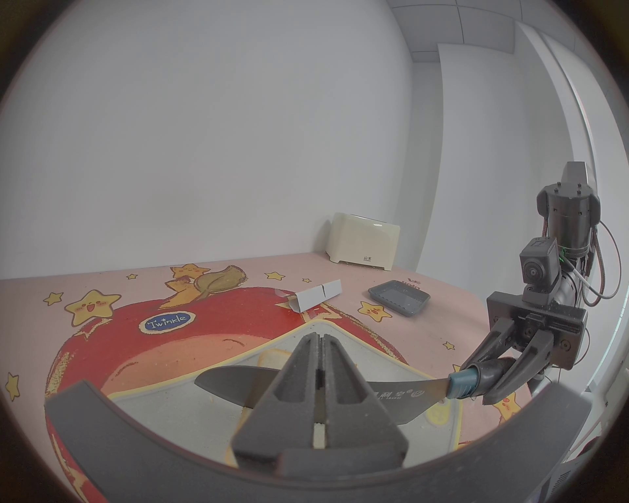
The spot at pixel (183, 354) appears at a camera distance of 0.108 meters.
The spot at pixel (175, 330) appears at a camera distance of 0.128 meters.
The spot at pixel (386, 126) appears at a camera distance of 0.697 meters.
The spot at pixel (197, 290) appears at a camera distance of 0.203 meters.
